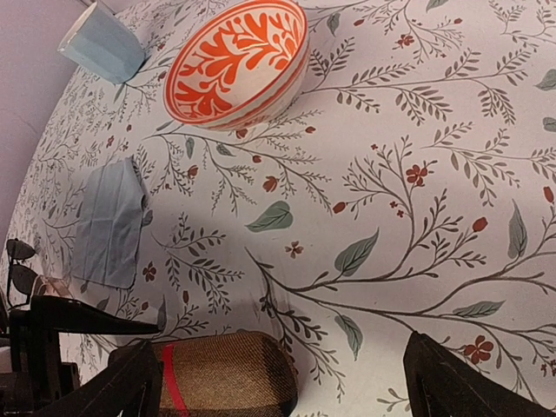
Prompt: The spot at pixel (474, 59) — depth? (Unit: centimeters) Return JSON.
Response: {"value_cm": 16.1}

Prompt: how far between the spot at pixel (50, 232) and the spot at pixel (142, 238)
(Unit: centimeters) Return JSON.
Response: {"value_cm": 24.1}

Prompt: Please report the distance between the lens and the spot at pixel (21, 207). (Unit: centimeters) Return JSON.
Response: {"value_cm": 46.5}

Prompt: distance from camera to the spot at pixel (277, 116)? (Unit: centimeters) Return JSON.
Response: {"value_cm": 21.9}

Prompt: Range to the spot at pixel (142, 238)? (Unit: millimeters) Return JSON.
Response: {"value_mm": 247}

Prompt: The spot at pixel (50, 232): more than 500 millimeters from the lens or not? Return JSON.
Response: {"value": false}

